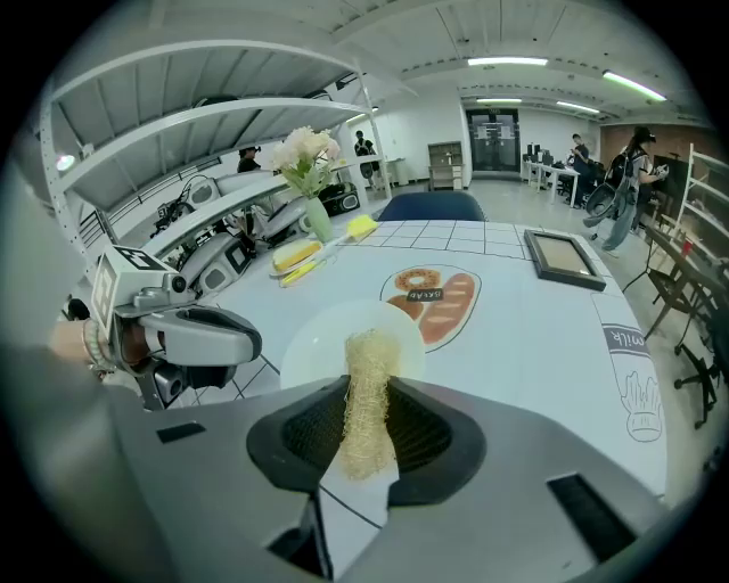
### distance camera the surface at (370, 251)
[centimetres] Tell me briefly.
Maybe 36.2 centimetres.

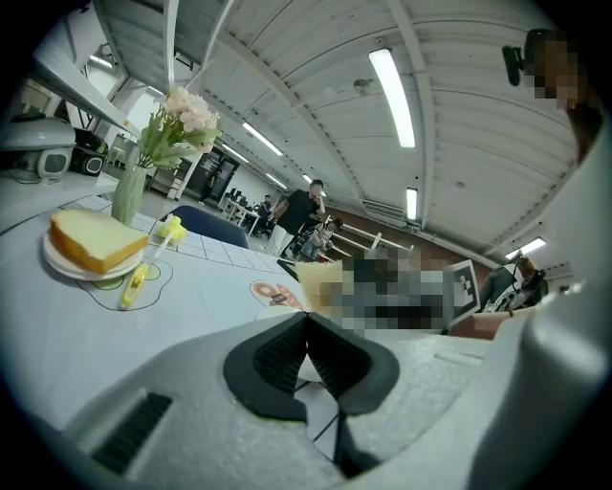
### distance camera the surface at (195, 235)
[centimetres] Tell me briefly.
Maybe 36.4 centimetres.

